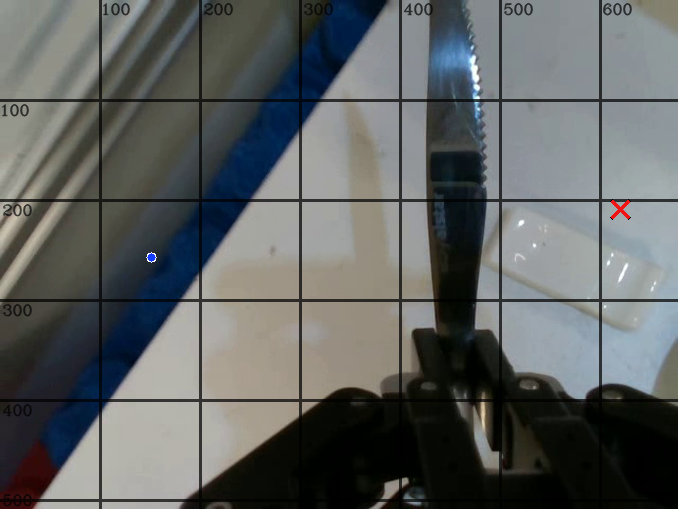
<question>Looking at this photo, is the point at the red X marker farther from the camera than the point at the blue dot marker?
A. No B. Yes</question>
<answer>A. No</answer>
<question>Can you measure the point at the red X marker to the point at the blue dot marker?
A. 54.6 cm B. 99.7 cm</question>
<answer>A. 54.6 cm</answer>
